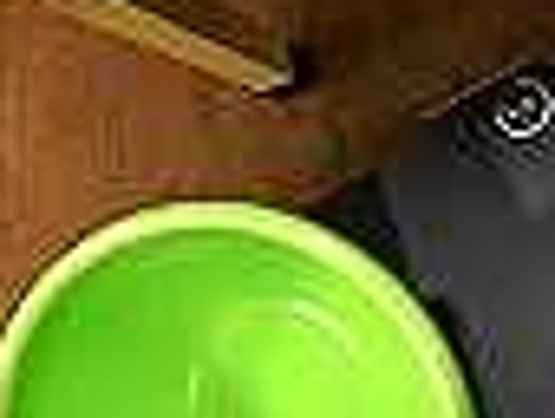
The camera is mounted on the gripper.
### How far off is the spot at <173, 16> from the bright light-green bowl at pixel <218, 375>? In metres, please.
0.726 m.

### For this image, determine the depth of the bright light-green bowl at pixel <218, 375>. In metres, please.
0.176 m.

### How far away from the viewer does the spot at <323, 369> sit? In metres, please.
0.168 m.

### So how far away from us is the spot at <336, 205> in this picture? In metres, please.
0.721 m.

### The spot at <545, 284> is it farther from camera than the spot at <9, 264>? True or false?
False.

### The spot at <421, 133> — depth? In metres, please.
0.604 m.

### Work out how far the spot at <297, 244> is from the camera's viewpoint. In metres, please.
0.150 m.

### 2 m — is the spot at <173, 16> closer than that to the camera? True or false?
True.

